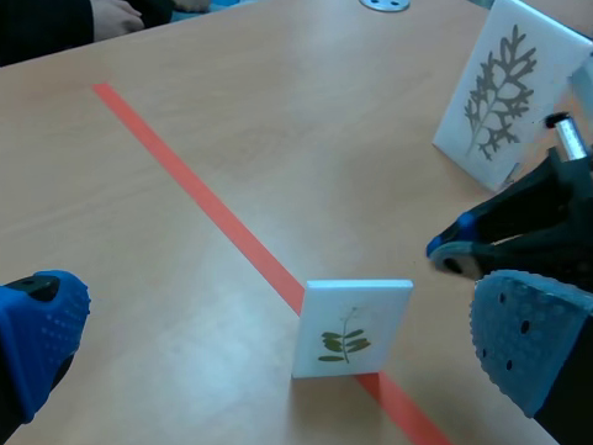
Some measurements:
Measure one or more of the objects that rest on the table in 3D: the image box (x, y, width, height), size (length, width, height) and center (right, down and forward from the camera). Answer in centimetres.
- white tile: [292, 280, 121, 98]; [6.0, 2.2, 8.4]; [3.1, 6.9, 29.8] cm

